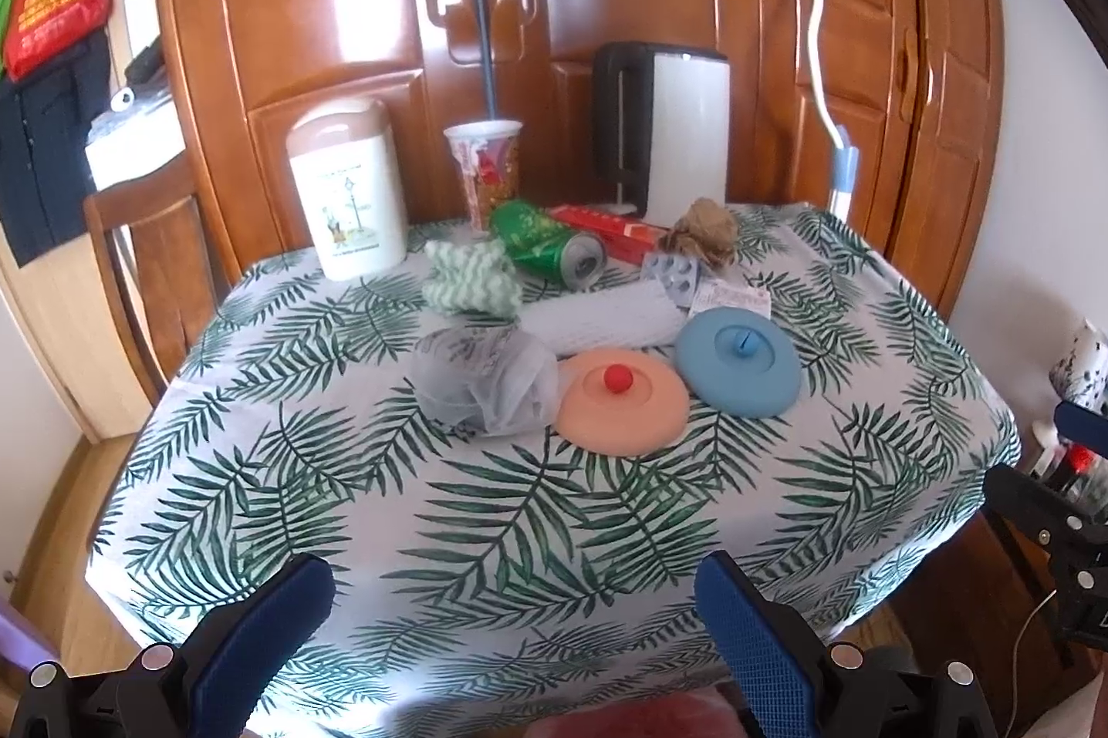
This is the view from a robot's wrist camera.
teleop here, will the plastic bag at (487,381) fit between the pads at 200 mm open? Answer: yes
